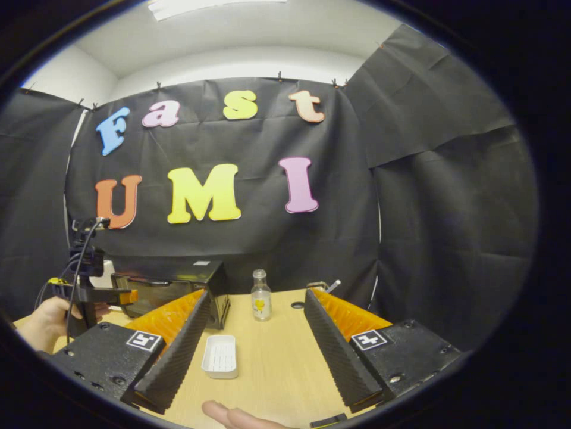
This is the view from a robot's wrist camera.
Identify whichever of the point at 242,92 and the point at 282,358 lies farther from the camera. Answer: The point at 242,92
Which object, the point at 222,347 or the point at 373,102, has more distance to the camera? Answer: The point at 373,102
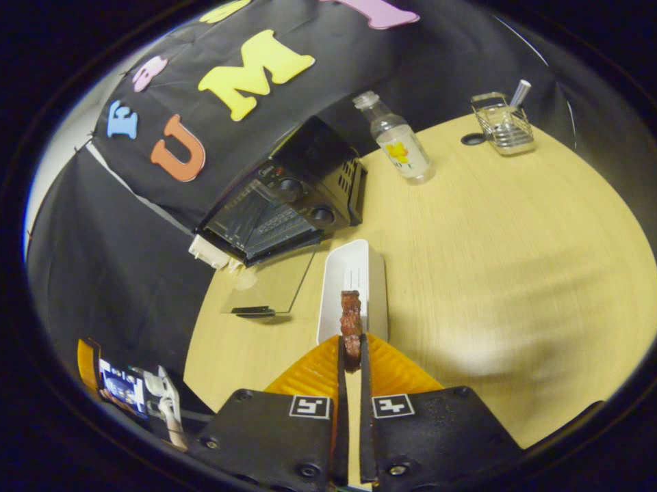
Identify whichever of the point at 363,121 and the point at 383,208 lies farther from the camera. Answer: The point at 363,121
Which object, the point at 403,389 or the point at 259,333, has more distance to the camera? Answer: The point at 259,333
